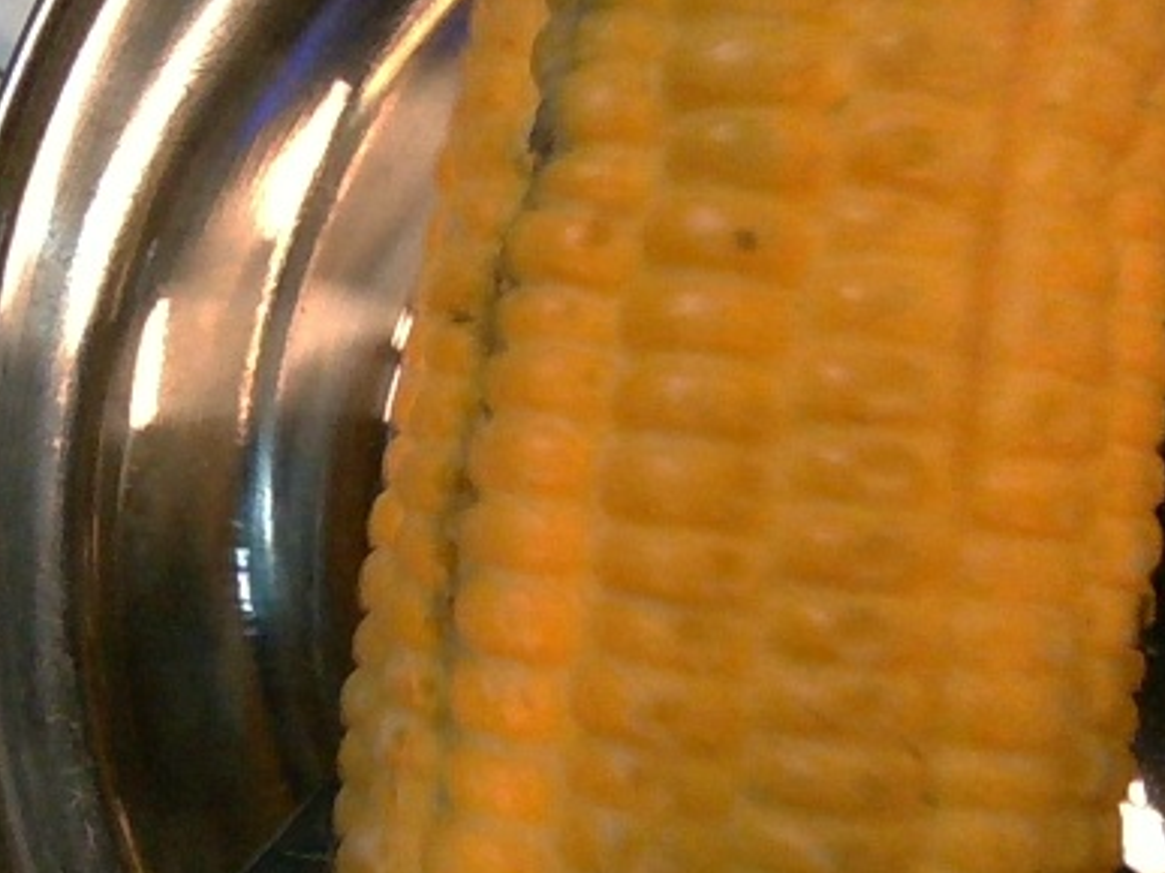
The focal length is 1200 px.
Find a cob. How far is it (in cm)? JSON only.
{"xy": [781, 549], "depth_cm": 6.2}
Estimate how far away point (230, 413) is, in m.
0.177
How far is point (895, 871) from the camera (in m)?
0.062
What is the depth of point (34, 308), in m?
0.161
